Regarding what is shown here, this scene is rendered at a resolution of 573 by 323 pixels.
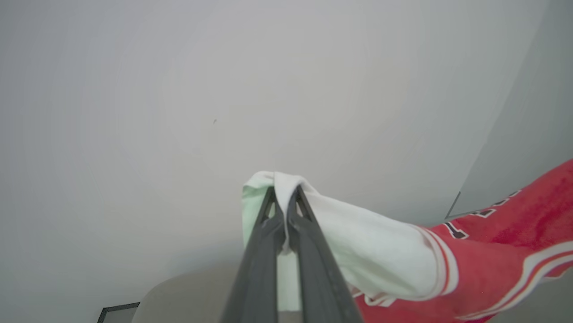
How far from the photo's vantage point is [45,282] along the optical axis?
58.3cm

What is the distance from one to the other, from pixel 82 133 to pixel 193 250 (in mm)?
418

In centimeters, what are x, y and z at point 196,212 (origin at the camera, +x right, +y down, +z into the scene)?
(-23.4, 14.9, 57.9)

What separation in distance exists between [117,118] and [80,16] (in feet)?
0.577

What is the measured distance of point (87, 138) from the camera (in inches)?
17.14

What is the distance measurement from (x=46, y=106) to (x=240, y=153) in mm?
374

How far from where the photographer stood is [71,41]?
0.346 meters

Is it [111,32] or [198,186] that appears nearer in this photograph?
[111,32]

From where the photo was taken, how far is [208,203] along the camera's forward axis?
569 millimetres

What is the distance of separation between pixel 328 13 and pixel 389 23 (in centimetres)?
12.6

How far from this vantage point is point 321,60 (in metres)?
0.431

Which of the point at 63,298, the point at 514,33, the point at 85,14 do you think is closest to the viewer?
the point at 85,14

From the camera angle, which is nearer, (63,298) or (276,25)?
(276,25)

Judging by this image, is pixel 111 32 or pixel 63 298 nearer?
pixel 111 32

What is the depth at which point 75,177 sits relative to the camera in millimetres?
473

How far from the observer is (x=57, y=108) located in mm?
397

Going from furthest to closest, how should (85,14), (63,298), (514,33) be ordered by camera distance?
1. (63,298)
2. (514,33)
3. (85,14)

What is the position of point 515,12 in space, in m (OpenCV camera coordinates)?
(0.497, -0.312, 0.436)

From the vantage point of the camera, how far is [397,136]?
21.70 inches

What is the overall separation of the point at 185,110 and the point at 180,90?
3.9cm

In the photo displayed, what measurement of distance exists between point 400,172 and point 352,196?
150 mm

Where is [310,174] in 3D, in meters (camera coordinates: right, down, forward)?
(0.066, 0.047, 0.570)

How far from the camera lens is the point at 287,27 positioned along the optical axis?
15.46 inches
